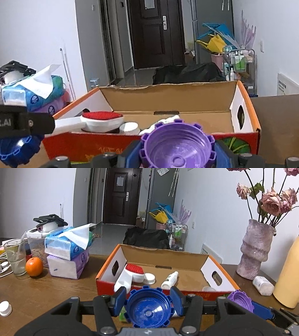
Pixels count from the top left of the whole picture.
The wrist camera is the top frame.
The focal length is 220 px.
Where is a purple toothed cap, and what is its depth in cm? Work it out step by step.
Position in the image: (177, 153)
Opposite edges: (141, 161), (213, 146)
Apparent size = √((213 − 141)² + (161 − 146)²) = 74 px
True size ≈ 4.6 cm
Depth = focal length × true size ÷ apparent size = 220 × 4.6 ÷ 74 = 13.7 cm
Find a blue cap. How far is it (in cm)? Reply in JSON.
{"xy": [17, 150], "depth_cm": 14.0}
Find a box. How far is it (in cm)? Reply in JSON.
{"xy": [248, 107], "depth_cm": 32.1}
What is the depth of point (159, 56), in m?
4.756
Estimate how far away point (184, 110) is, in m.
0.491
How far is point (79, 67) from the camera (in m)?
2.615
